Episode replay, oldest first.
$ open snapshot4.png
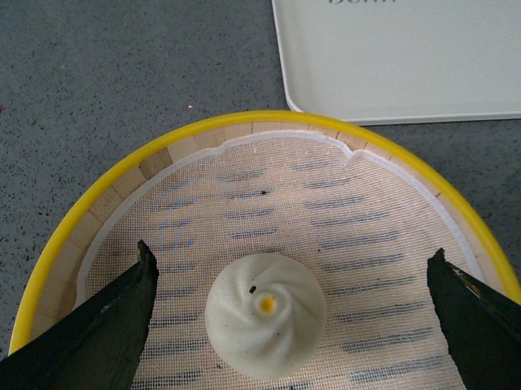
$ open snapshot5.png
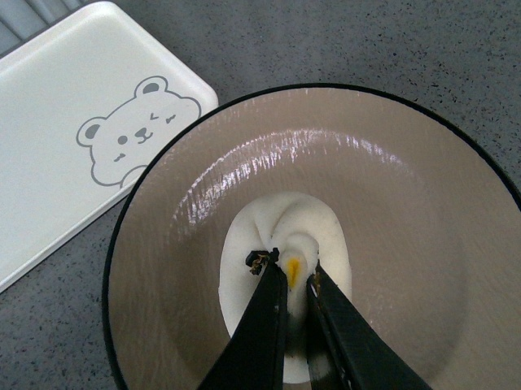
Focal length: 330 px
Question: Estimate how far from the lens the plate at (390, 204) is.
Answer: roughly 19.1 centimetres

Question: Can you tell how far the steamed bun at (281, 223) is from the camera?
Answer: roughly 9.6 centimetres

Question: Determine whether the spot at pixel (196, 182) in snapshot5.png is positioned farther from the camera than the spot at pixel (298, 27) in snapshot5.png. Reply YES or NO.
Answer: NO

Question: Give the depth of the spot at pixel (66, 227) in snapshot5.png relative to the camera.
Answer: roughly 25.5 centimetres

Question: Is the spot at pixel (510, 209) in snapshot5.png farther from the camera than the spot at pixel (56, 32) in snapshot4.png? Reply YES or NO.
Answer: NO

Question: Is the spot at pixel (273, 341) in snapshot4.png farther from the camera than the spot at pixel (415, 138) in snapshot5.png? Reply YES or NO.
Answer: NO

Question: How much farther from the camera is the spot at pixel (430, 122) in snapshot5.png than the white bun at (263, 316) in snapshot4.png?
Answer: 4.6 centimetres

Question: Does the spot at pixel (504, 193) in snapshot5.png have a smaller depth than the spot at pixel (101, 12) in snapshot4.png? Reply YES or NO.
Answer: YES

